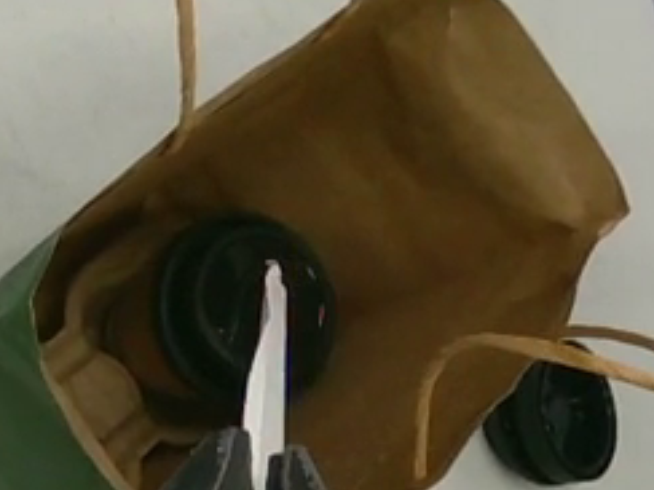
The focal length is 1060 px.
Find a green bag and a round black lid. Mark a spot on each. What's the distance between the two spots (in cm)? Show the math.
Green bag: pixel (414, 140), depth ≈ 42.6 cm
Round black lid: pixel (210, 269), depth ≈ 44.7 cm
Difference across the image ≈ 9.8 cm
Depth difference = 44.7 - 42.6 = 2.1 cm
Distance = √(difference across the image² + depth difference²) = √(9.8² + 2.1²) = 10.0 cm
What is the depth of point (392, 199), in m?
0.460
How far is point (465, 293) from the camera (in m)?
0.435
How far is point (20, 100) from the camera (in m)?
0.561
